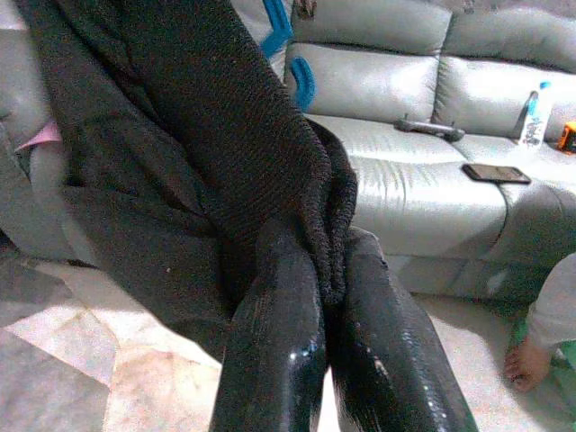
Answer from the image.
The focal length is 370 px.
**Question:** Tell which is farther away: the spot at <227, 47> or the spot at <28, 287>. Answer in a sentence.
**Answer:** The spot at <28, 287>, it's more distant.

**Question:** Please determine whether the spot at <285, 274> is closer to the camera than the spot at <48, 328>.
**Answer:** Yes

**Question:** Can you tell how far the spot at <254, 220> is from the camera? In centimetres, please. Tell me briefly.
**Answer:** Estimated at 10.5 centimetres.

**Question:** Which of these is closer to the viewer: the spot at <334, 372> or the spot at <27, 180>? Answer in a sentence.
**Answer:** The spot at <334, 372> is in front.

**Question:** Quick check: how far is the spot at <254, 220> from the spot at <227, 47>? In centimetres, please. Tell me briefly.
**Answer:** Looks like 4.9 centimetres.

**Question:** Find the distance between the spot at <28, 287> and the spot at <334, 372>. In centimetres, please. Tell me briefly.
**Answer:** Just about 115.7 centimetres.

